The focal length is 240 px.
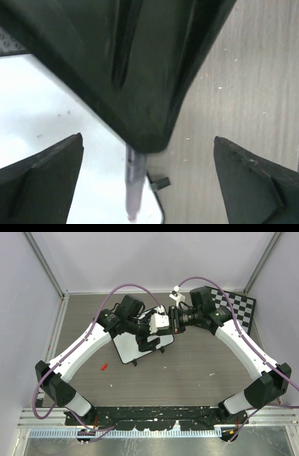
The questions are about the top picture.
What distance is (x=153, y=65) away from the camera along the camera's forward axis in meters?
0.07

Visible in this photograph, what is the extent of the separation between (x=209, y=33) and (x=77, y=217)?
0.919 feet

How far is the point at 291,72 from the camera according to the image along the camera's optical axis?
0.36 m

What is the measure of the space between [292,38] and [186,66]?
367 millimetres

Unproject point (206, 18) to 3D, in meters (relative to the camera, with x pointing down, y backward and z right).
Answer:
(-0.026, -0.065, 0.016)

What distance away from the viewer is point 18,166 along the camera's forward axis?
0.09m

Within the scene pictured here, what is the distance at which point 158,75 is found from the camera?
7.5 centimetres

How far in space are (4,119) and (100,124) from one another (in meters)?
0.12

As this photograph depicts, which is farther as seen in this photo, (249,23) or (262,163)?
(249,23)

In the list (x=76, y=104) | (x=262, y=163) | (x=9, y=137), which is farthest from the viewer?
(x=76, y=104)

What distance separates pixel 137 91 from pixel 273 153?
36.1 centimetres

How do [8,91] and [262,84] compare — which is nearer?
[8,91]

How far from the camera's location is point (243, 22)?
1.209 ft

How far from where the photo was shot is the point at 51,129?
291mm

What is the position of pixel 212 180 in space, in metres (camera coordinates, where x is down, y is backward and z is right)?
(0.110, -0.379, 0.100)

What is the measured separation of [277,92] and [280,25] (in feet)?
0.34

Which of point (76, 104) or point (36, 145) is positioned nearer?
point (36, 145)

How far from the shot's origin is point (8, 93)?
0.27 meters

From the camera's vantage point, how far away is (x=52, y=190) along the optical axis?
103 mm

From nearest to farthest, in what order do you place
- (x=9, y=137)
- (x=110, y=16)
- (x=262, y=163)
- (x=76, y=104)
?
1. (x=110, y=16)
2. (x=262, y=163)
3. (x=9, y=137)
4. (x=76, y=104)

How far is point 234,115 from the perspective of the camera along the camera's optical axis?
0.37 m

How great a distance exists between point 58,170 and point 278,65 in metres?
0.36

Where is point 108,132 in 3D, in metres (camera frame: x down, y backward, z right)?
(0.029, -0.341, -0.058)
